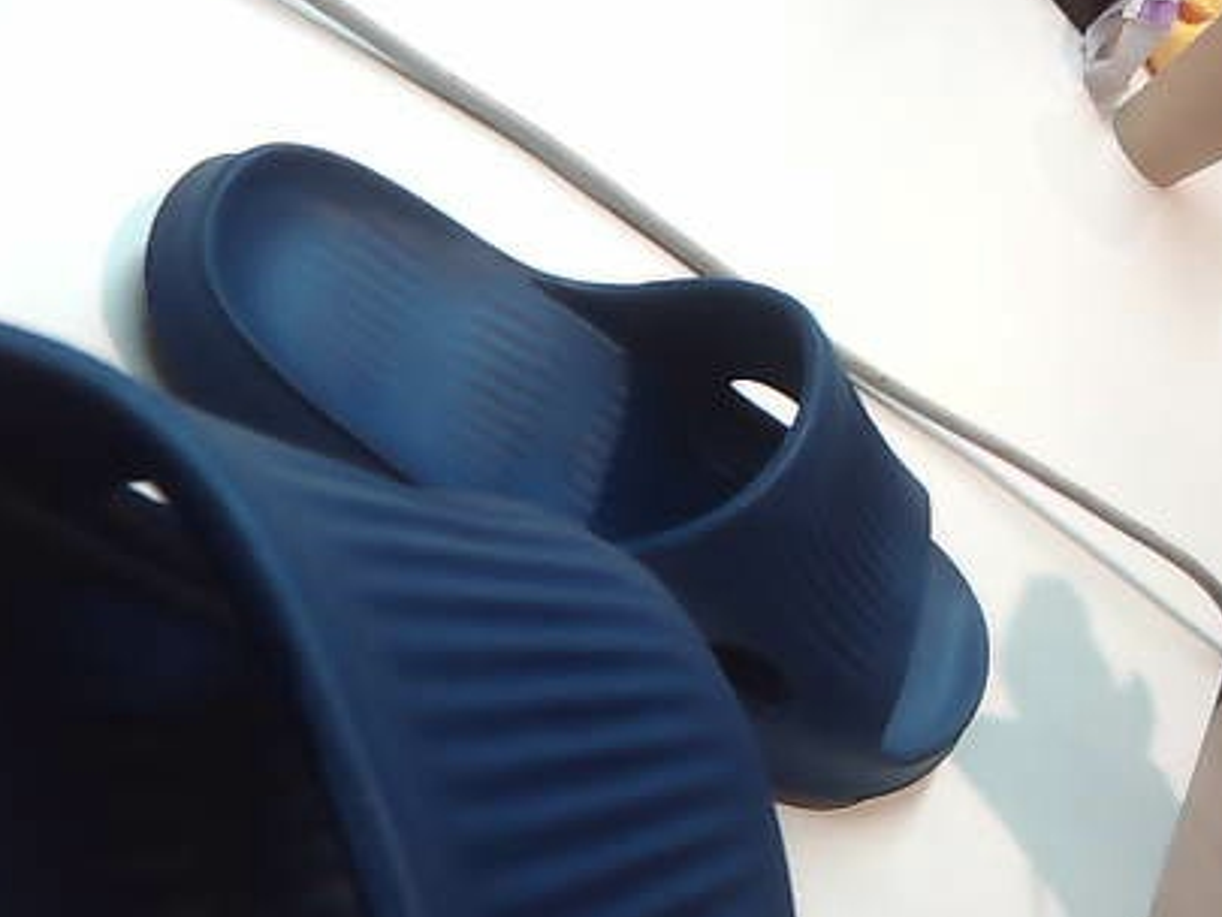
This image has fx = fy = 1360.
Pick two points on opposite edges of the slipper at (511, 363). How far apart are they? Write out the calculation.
True span ≈ 27.5 cm
Edges: (209, 162), (982, 677)
Apparent span = √((982 − 209)² + (677 − 162)²) = 929 px
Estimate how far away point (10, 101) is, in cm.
35.0
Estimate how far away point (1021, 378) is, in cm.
59.8
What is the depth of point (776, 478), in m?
0.34
